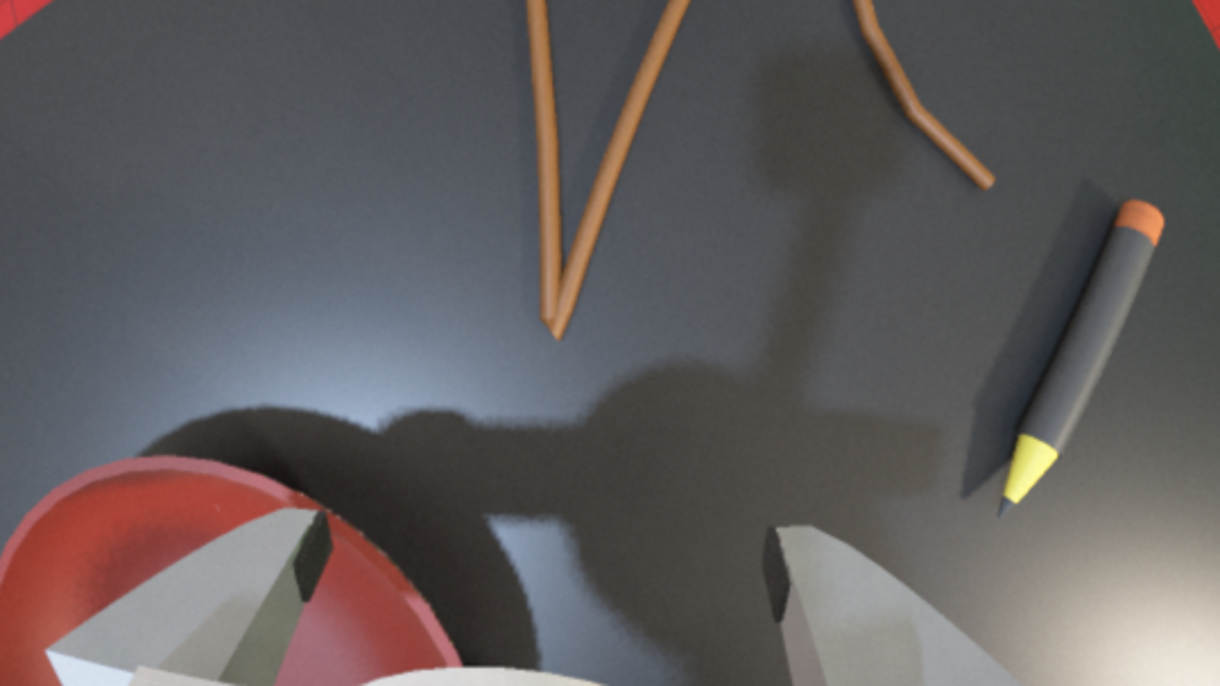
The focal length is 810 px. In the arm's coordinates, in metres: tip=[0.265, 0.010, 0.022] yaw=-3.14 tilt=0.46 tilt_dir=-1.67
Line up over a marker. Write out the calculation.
Marker: at (1085, 349)
Spot straight below the gripper: (549, 490)
Error right in the picture ≈ 0.149 m
Error up in the picture ≈ 0.038 m
Picture right, in the arm's axes = (cos(yaw), sin(yaw)) = (cos(-3.14), sin(-3.14)) = (-1.000, -0.002)
Picture up, in the arm's axes = (-sin(yaw), cos(yaw)) = (0.002, -1.000)
Move = error right × picture right + error up × picture up = 0.149 × (-1.000, -0.002) + 0.038 × (0.002, -1.000) = (-0.149, -0.038) m
Target = tip + move = (0.265, 0.010) + (-0.149, -0.038) = (0.116, -0.028) m
Length of the move = √((-0.149)² + (-0.038)²) = 0.154 m
Lined up to begin with (within 0.02 m)? 0.154 ≥ 0.02, so no
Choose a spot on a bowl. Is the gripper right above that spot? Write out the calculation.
Bowl: at (116, 553)
Spot straight below the gripper: (549, 490)
Error right in the picture ≈ -0.118 m
Error up in the picture ≈ -0.025 m
Picture right, in the arm's axes = (cos(yaw), sin(yaw)) = (cos(-3.14), sin(-3.14)) = (-1.000, -0.002)
Picture up, in the arm's axes = (-sin(yaw), cos(yaw)) = (0.002, -1.000)
Move = error right × picture right + error up × picture up = -0.118 × (-1.000, -0.002) + (-0.025) × (0.002, -1.000) = (0.118, 0.025) m
Target = tip + move = (0.265, 0.010) + (0.118, 0.025) = (0.383, 0.035) m
Length of the move = √(0.118² + 0.025²) = 0.121 m
Lined up (within 0.02 m)? 0.121 ≥ 0.02, so no
